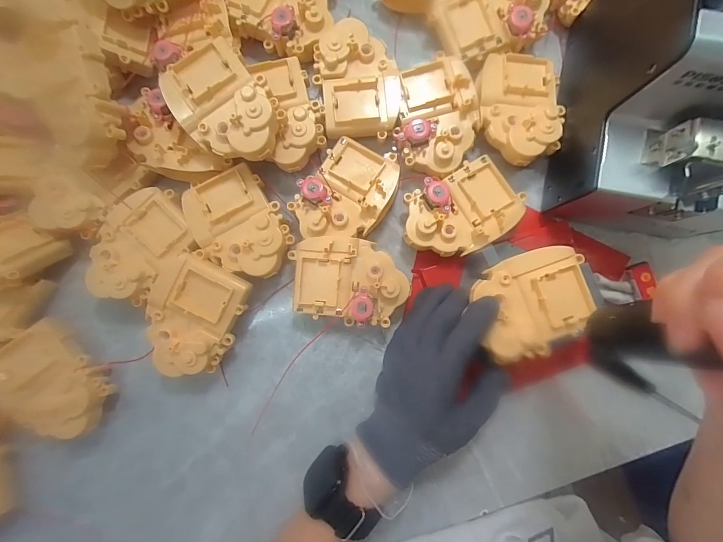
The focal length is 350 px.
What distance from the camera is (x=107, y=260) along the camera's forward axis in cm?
29.4

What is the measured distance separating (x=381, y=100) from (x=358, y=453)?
29.5cm

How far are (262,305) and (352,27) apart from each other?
261 mm

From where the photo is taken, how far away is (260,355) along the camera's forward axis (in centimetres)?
31.8

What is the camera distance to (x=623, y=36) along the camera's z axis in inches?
10.94

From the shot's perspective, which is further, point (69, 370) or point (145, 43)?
point (145, 43)

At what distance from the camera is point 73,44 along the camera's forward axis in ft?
0.86

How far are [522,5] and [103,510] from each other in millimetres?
578

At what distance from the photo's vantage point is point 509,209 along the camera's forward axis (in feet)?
0.97

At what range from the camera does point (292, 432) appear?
312mm

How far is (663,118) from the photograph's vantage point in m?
0.25

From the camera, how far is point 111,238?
0.30 meters

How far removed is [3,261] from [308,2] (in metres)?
0.35

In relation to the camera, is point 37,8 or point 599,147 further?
point 37,8

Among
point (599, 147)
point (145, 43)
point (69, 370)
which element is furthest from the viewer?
point (145, 43)

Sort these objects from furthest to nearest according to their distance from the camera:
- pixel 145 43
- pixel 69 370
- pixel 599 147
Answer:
pixel 145 43 > pixel 69 370 > pixel 599 147

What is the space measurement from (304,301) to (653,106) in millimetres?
293

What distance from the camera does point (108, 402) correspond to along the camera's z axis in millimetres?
307

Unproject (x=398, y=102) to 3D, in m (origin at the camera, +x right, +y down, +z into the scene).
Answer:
(0.033, -0.147, 0.304)

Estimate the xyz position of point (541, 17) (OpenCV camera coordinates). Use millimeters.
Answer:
(159, -224, 309)

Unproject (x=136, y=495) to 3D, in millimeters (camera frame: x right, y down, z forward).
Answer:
(-201, 200, 311)

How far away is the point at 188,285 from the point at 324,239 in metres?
0.12
